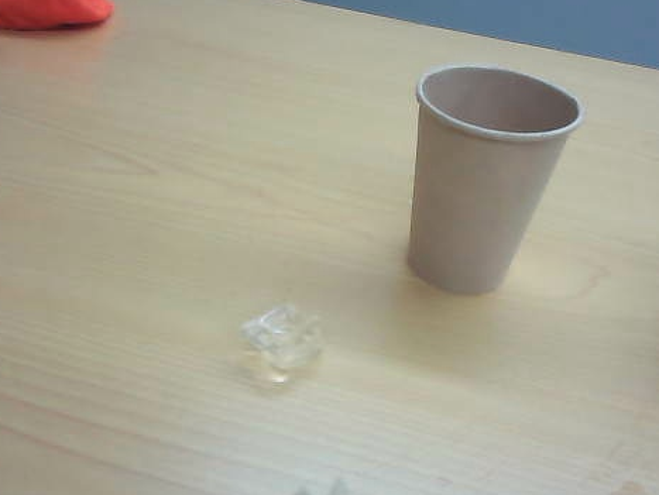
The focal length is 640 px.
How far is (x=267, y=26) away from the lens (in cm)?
61.7

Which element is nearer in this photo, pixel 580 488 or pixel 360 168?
pixel 580 488

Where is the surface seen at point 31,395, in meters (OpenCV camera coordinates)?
(-0.112, 0.056, 0.250)

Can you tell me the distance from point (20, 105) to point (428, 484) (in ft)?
1.203

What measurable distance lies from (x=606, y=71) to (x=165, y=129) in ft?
1.379

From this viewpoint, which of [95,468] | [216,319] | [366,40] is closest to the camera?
[95,468]

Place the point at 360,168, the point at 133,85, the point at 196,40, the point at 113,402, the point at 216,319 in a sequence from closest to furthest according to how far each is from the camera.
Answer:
the point at 113,402
the point at 216,319
the point at 360,168
the point at 133,85
the point at 196,40

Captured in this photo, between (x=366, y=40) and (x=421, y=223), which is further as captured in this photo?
(x=366, y=40)

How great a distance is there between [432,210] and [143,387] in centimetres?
14.6

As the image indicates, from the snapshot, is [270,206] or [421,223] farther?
[270,206]

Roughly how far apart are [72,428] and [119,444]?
0.063 feet

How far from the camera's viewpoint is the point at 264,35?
23.40 inches

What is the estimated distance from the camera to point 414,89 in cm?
52.7

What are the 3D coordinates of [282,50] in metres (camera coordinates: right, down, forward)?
(-0.040, -0.171, 0.572)

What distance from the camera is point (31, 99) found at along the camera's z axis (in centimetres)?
44.9

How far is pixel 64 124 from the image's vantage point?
42.5cm

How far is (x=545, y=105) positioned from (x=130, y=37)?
1.267 ft

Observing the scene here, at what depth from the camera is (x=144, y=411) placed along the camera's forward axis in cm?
24.7

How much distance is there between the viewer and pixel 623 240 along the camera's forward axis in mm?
369

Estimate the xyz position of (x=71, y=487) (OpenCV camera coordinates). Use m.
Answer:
(-0.086, 0.081, 0.219)

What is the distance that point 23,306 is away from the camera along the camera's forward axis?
0.288 metres

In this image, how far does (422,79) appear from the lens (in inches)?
11.33

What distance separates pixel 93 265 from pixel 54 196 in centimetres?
6.8
